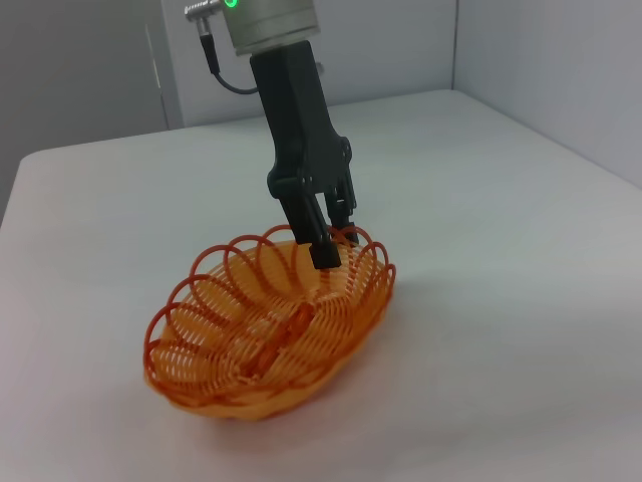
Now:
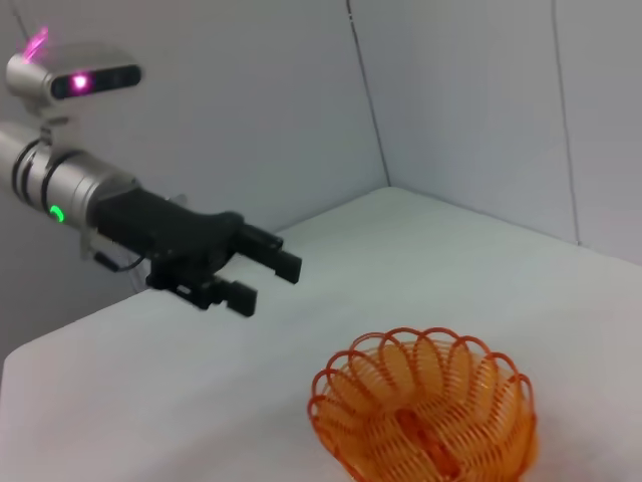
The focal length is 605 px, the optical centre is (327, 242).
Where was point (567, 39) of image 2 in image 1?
out of view
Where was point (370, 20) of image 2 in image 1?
out of view
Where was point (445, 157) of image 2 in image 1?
[524, 65]
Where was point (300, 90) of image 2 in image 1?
out of view
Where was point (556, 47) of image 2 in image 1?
out of view
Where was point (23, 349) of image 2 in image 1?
[41, 154]
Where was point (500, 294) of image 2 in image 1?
[547, 217]
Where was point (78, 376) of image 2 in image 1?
[94, 192]
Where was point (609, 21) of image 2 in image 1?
out of view
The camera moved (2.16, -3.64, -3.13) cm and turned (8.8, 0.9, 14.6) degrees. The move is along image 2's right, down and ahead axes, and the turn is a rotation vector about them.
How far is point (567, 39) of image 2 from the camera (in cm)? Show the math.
Same point in image 1: out of view, so can't triangulate
Depth ≈ 53.4 cm
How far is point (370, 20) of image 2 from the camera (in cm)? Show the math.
Same point in image 1: out of view, so can't triangulate
Depth ≈ 82.2 cm
